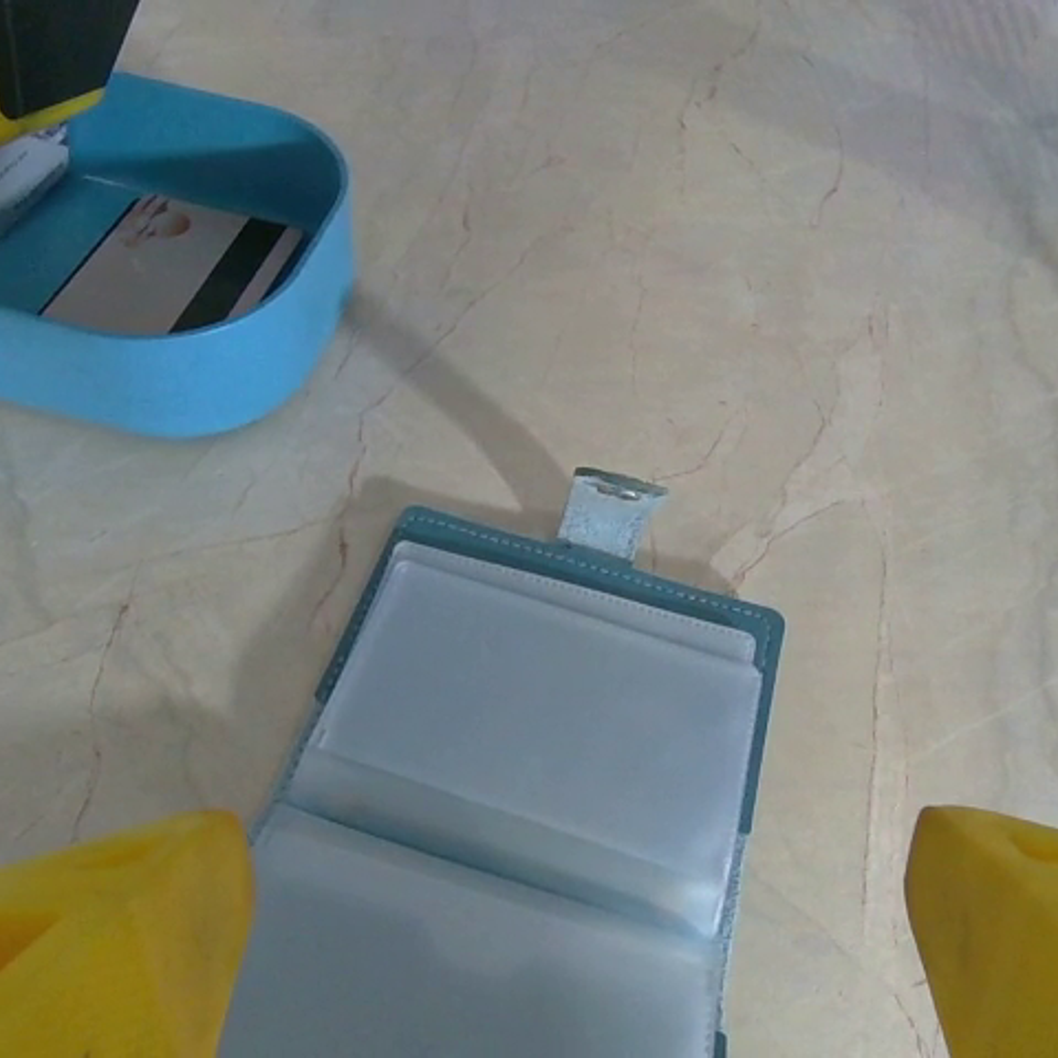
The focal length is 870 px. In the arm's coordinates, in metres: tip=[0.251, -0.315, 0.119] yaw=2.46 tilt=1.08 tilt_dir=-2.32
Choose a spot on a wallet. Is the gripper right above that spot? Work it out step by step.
Wallet: pixel (538, 750)
Where the gripper would land: (523, 988)
Offset right in the image: about 0.002 m
Offset up in the image: about 0.048 m
Image right, in the arm's axes = (cos(yaw), sin(yaw)) = (cos(2.46), sin(2.46)) = (-0.777, 0.630)
Image up, in the arm's axes = (-sin(yaw), cos(yaw)) = (-0.630, -0.777)
Move = offset right * image right + offset up * image up = 0.002 * (-0.777, 0.630) + 0.048 * (-0.630, -0.777) = (-0.032, -0.036) m
New position = tip + move = (0.251, -0.315) + (-0.032, -0.036) = (0.219, -0.351) m
Distance to move = sqrt((-0.032)^2 + (-0.036)^2) = 0.048 m
Lined up (within 0.02 m)? 0.048 >= 0.02, so no
